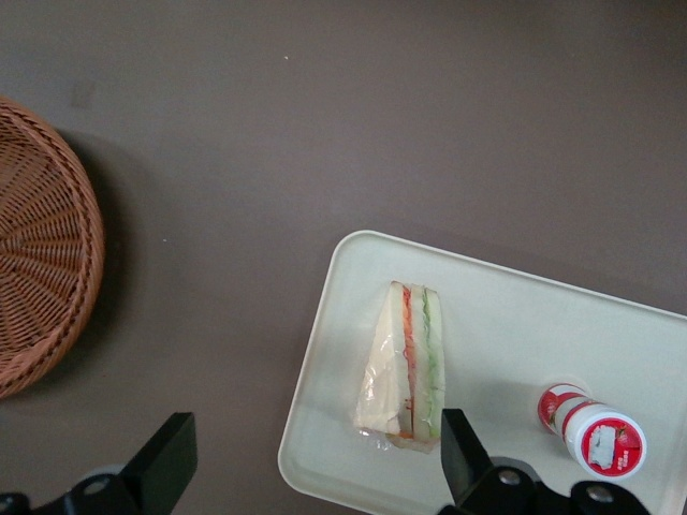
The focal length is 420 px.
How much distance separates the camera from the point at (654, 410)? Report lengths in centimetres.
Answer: 39cm
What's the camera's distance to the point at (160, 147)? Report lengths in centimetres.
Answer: 43cm
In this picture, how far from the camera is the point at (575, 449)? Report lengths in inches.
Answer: 13in
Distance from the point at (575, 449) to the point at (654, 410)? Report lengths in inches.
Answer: 5in
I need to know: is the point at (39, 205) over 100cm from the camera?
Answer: Nope
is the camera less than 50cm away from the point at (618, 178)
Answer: Yep
